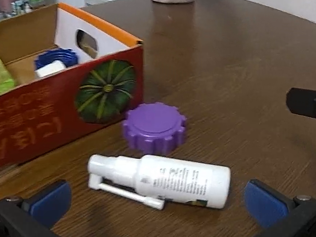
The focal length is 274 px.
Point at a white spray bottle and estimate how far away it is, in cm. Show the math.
Location: (170, 180)
Edge pixels: (153, 207), (161, 156)
Apparent size = sqrt((161 - 153)^2 + (207 - 156)^2) = 52 px
True size: about 3.5 cm
Depth = focal length * true size / apparent size = 274 * 3.5 / 52 = 18.4 cm
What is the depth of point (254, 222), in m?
0.167
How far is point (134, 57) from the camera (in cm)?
22.5
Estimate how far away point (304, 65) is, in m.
0.358
